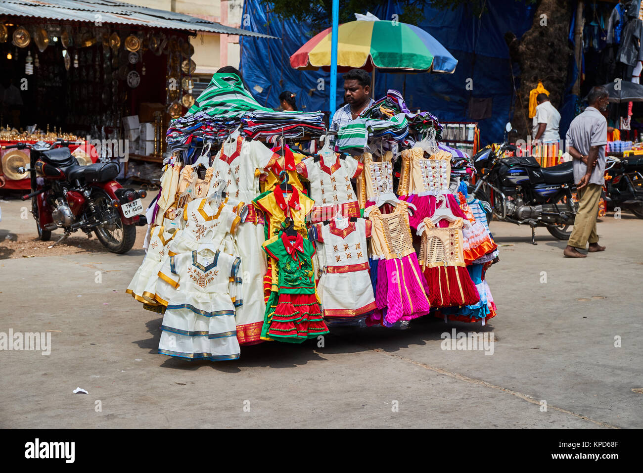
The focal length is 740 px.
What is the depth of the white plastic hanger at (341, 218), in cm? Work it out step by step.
Edge pixels: (340, 207), (340, 229)
Physical size ≈ 15.0 cm
Size in the image = 229 - 207 = 22 px
Distance from the camera = focal length * physical size / size in the image = 740 * 15.0 / 22 = 504.5 cm
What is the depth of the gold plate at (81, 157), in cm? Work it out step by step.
Edge pixels: (76, 148), (88, 165)
Physical size ≈ 29.5 cm
Size in the image = sqrt((88 - 76)^2 + (165 - 148)^2) = 21 px
Distance from the camera = focal length * physical size / size in the image = 740 * 29.5 / 21 = 1039.5 cm
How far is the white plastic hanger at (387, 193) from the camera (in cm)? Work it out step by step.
Edge pixels: (383, 180), (383, 205)
Physical size ≈ 18.2 cm
Size in the image = 205 - 180 = 25 px
Distance from the camera = focal length * physical size / size in the image = 740 * 18.2 / 25 = 538.7 cm
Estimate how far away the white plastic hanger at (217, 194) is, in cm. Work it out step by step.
Edge pixels: (226, 183), (209, 204)
Physical size ≈ 18.5 cm
Size in the image = sqrt((226 - 209)^2 + (204 - 183)^2) = 27 px
Distance from the camera = focal length * physical size / size in the image = 740 * 18.5 / 27 = 507.0 cm
